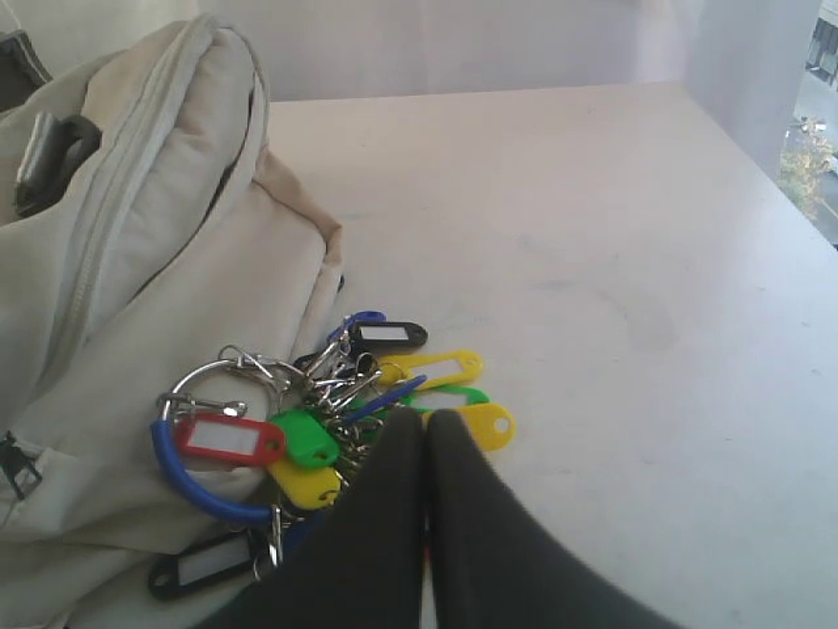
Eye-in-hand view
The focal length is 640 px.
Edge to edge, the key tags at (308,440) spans 0.020 meters.
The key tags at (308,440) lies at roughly 0.298 meters from the camera.
